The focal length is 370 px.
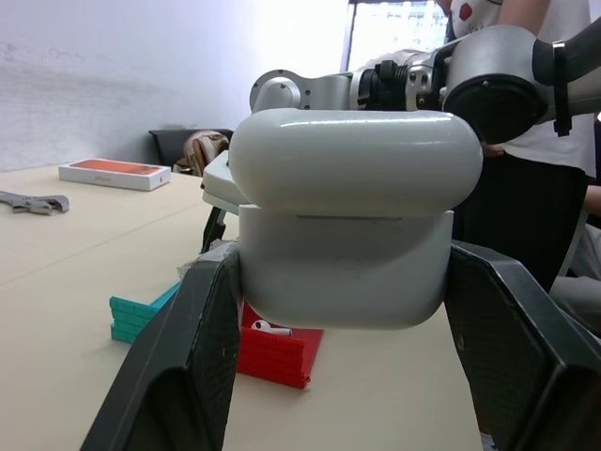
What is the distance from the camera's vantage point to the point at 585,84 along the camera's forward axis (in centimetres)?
25.9

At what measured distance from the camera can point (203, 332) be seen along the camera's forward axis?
0.063 meters

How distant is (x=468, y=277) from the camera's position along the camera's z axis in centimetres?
8.1

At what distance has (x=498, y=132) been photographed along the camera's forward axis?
0.292 metres

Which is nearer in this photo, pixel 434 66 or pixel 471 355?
pixel 471 355

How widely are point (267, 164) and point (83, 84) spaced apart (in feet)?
3.461

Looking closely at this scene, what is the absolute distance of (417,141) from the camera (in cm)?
7.0

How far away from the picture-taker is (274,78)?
353 millimetres

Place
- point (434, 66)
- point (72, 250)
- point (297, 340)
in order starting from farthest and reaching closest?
point (72, 250)
point (434, 66)
point (297, 340)

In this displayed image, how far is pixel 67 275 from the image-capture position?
1.203 feet

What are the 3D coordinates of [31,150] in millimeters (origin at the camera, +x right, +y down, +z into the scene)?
(-579, -171, 813)

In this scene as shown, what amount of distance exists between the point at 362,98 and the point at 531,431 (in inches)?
12.84

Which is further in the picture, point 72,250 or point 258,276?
point 72,250

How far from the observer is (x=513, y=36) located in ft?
0.889

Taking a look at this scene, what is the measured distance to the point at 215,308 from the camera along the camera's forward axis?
0.070 m

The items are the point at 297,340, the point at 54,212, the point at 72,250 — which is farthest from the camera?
the point at 54,212

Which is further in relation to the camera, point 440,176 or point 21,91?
point 21,91

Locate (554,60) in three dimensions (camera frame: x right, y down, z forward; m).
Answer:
(0.188, -0.121, 0.259)

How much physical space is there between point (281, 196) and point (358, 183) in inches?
0.61

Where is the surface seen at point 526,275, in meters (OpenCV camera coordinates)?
(0.045, 0.009, 0.070)

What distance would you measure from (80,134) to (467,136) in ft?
3.463

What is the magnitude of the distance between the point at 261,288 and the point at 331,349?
0.723ft
